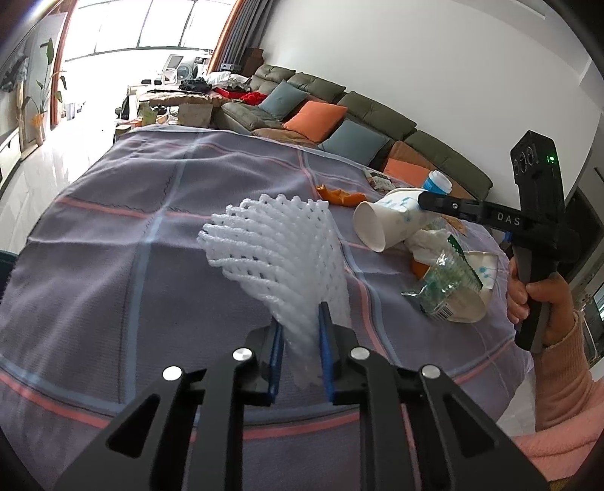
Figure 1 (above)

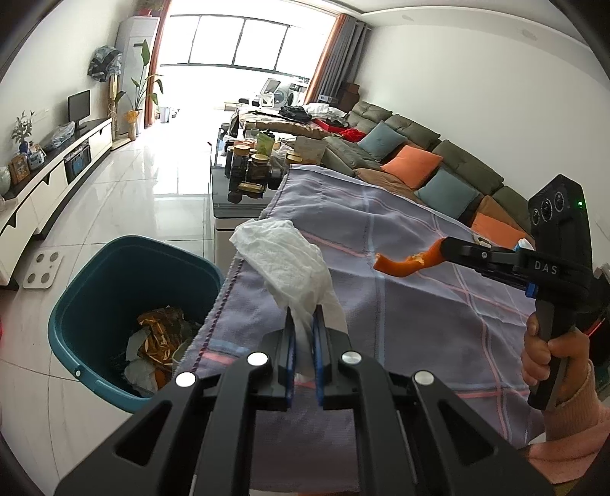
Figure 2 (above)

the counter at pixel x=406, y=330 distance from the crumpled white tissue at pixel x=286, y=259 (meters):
0.145
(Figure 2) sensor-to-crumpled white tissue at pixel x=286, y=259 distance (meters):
0.118
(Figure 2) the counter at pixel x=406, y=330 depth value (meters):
0.194
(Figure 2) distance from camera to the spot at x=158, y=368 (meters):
0.255
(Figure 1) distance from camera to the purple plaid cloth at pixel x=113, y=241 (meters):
0.118
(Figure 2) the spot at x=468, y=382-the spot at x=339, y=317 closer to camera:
spot at x=339, y=317
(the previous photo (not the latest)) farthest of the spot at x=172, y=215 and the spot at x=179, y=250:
spot at x=172, y=215
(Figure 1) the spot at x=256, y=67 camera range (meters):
2.441
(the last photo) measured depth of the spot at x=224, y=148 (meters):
1.279
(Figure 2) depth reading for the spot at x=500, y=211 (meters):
1.173
